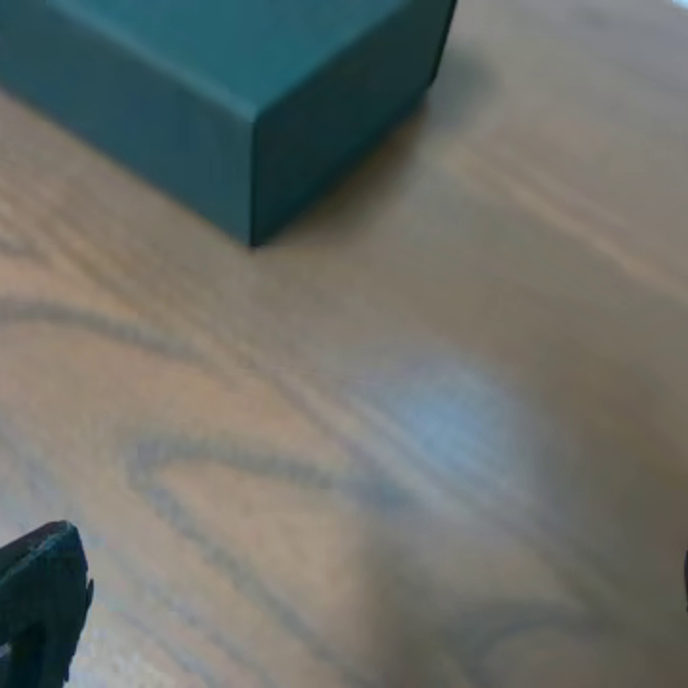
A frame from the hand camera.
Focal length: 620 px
Relative to my gripper, is the box at (236, 94) on the left or the right?
left

Looking at the wrist feed, should the fingers be moved up or down to point at the box at (236, 94)?
up

What's the remaining forward stroke to the box at (236, 94)?
18.4 cm

